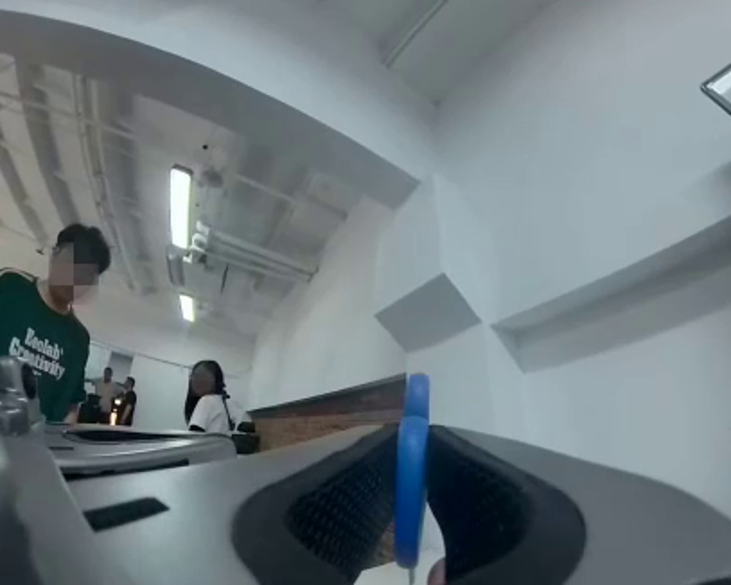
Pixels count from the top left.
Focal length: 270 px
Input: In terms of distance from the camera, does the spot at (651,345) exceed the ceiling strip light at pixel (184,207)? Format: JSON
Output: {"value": false}
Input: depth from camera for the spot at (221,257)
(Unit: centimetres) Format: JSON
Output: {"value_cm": 273.4}
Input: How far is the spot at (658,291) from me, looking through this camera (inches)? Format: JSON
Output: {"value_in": 17.9}
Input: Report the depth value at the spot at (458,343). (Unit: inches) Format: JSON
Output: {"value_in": 32.9}
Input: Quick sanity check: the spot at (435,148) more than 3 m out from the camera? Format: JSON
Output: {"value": false}
